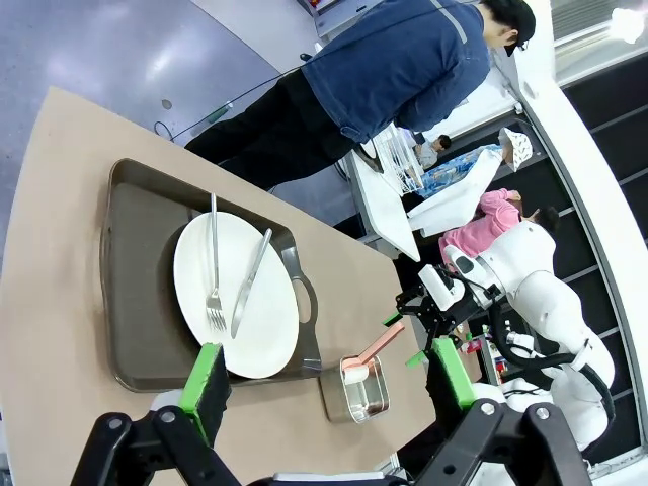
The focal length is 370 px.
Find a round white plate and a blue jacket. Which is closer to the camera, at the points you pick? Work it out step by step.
Round white plate: pixel (261, 348), depth ≈ 52.4 cm
Blue jacket: pixel (410, 61), depth ≈ 94.0 cm
Compare the depths: 52.4 < 94.0
Answer: round white plate
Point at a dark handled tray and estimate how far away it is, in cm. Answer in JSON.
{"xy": [154, 348], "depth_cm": 38.3}
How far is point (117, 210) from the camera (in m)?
0.406
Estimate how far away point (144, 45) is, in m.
1.766
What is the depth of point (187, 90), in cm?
200.9
